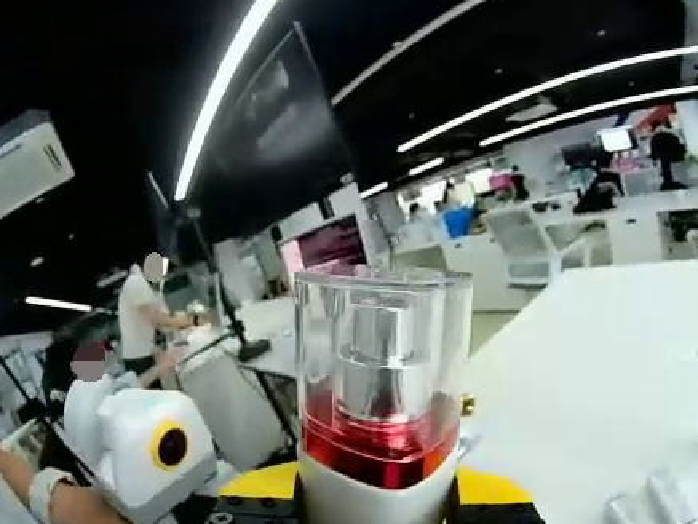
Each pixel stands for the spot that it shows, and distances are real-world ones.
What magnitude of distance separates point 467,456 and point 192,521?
1.205 ft

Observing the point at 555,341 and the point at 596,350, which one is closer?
the point at 596,350

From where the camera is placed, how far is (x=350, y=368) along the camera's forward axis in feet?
0.24

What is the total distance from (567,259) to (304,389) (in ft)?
6.72

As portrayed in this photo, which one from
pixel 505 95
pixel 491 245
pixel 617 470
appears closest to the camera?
pixel 617 470

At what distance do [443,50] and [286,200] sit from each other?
10.403 ft

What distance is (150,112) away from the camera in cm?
232.2

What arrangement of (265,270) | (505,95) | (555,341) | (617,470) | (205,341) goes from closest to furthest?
1. (617,470)
2. (555,341)
3. (205,341)
4. (505,95)
5. (265,270)

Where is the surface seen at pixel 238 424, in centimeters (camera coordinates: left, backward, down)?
(60.0, -156.6, 82.7)

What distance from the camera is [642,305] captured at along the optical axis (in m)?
0.54

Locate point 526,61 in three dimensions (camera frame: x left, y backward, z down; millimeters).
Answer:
(-2012, -3153, -2531)

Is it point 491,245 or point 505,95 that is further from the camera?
point 505,95

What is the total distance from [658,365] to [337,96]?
3760 millimetres

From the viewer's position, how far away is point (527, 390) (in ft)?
1.54

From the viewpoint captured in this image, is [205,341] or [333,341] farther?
[205,341]

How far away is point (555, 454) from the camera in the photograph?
0.31 meters

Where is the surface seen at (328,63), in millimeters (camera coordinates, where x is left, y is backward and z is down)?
(236, -2849, -1926)

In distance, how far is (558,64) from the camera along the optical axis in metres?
3.17

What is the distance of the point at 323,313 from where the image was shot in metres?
0.07

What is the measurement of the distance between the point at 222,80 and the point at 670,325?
268.0 cm

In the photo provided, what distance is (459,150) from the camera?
5.39 meters

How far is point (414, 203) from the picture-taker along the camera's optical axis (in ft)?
18.43

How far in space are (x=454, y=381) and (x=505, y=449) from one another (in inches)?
15.56
